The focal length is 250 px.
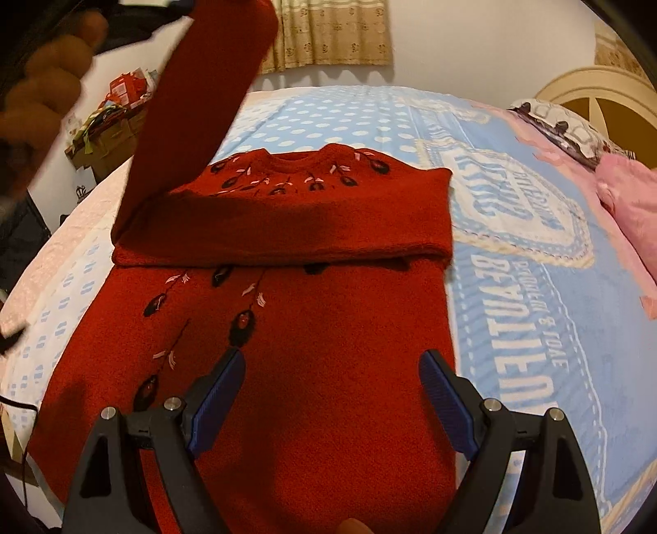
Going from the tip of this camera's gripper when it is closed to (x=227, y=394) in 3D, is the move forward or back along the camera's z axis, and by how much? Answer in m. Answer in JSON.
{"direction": "back", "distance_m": 0.041}

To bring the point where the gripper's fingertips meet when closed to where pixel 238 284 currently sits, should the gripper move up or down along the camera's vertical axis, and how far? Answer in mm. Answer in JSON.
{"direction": "up", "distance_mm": 36}

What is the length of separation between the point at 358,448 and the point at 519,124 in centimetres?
111.5

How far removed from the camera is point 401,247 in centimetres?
19.2

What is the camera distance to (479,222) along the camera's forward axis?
0.829 feet

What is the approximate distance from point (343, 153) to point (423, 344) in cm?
27.7

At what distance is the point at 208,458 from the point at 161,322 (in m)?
0.122

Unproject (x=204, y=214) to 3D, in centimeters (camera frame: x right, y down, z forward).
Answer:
(-14.1, -7.9, 25.2)

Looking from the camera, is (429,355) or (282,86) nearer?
(429,355)

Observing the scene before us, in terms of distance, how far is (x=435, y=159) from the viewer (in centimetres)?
35.2

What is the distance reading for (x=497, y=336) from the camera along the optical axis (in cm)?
15.5

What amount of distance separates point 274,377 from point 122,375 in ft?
0.439

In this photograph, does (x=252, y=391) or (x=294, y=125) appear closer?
(x=252, y=391)

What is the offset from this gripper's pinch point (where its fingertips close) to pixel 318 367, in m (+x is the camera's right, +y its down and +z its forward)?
(-0.009, 0.013, 0.018)

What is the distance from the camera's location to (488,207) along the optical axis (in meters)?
0.271

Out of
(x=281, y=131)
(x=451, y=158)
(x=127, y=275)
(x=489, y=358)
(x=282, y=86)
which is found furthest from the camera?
(x=282, y=86)

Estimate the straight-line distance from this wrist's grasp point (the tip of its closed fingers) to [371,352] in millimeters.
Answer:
33

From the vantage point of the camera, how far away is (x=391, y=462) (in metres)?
0.103

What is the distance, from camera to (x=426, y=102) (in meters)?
0.668

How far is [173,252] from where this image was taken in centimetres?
22.5

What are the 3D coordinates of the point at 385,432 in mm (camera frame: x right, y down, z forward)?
(29, 78, 115)

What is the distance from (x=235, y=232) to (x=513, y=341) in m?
0.260

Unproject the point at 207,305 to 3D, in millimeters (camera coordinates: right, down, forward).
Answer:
(-100, 17, 188)

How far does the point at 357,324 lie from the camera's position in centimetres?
16.5

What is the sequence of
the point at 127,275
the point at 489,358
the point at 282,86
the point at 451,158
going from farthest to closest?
1. the point at 282,86
2. the point at 451,158
3. the point at 127,275
4. the point at 489,358

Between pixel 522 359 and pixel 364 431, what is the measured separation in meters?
0.124

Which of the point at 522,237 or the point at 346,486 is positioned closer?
the point at 346,486
